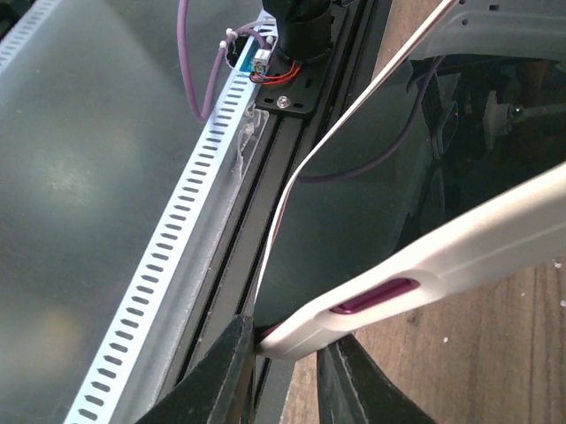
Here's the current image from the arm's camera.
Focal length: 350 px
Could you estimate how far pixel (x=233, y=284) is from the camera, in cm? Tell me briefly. Depth: 32.3 cm.
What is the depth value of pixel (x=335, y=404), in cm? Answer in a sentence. It's roughly 7.5 cm from the lens.
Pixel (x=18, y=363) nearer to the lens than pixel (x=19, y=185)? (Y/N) Y.
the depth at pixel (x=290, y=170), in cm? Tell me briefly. About 36.7 cm.
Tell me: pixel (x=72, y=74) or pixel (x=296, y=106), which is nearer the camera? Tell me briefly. Pixel (x=296, y=106), by the look of it.
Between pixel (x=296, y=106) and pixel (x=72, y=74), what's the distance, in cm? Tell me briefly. Just about 32.2 cm.
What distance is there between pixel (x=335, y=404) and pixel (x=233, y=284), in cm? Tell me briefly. About 25.6 cm apart.
